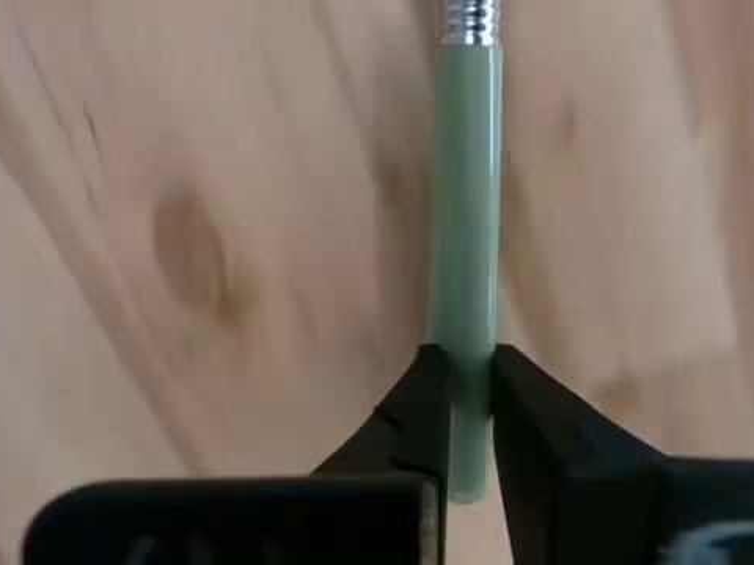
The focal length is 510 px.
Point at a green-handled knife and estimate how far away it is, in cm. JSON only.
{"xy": [468, 204], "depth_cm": 8.2}
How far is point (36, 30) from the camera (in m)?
0.080
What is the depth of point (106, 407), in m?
0.104
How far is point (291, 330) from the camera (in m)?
0.096
